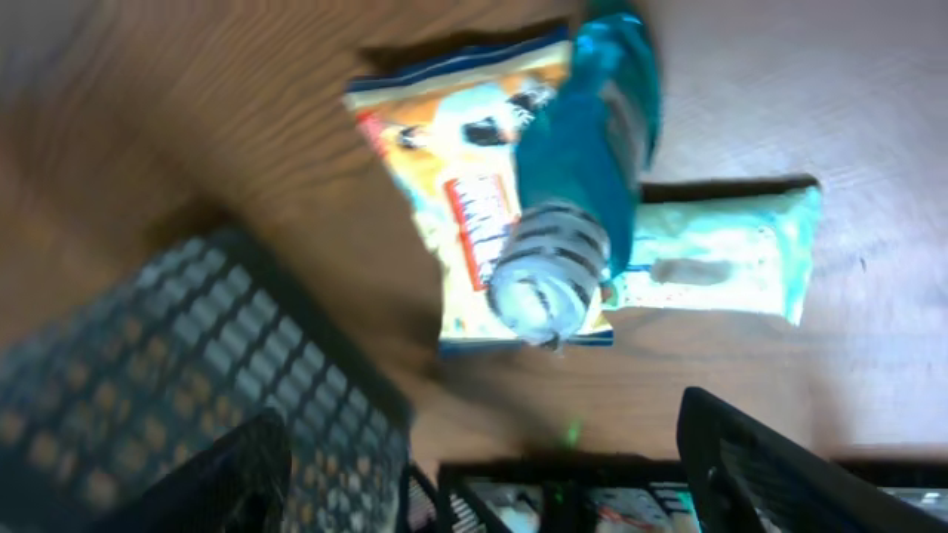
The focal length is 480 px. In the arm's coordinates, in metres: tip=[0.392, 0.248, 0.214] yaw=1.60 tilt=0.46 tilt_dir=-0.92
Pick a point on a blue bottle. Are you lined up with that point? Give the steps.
Blue bottle: at (590, 135)
Where the gripper would land: (551, 259)
Gap right in the picture ≈ -0.002 m
Gap up in the picture ≈ 0.017 m
Picture right, in the arm's axes = (cos(yaw), sin(yaw)) = (cos(1.60), sin(1.60)) = (-0.029, 1.000)
Picture up, in the arm's axes = (-sin(yaw), cos(yaw)) = (-1.000, -0.029)
Move = gap right * picture right + gap up * picture up = -0.002 * (-0.029, 1.000) + 0.017 * (-1.000, -0.029) = (-0.017, -0.002) m
Goal = tip + move = (0.392, 0.248) + (-0.017, -0.002) = (0.375, 0.246) m
Distance to move = sqrt((-0.017)^2 + (-0.002)^2) = 0.017 m
Lined up (within 0.02 m)? 0.017 < 0.02, so yes
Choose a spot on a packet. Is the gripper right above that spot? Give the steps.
Packet: at (442, 113)
Where the gripper would land: (551, 259)
Gap right in the picture ≈ -0.097 m
Gap up in the picture ≈ -0.020 m (as if seen from straight overhead; perspective puts the point's pixel above the landing spot)
Picture right, in the arm's axes = (cos(yaw), sin(yaw)) = (cos(1.60), sin(1.60)) = (-0.029, 1.000)
Picture up, in the arm's axes = (-sin(yaw), cos(yaw)) = (-1.000, -0.029)
Move = gap right * picture right + gap up * picture up = -0.097 * (-0.029, 1.000) + (-0.020) * (-1.000, -0.029) = (0.023, -0.096) m
Goal = tip + move = (0.392, 0.248) + (0.023, -0.096) = (0.415, 0.152) m
Distance to move = sqrt(0.023^2 + (-0.096)^2) = 0.099 m
Lined up (within 0.02 m)? 0.099 >= 0.02, so no
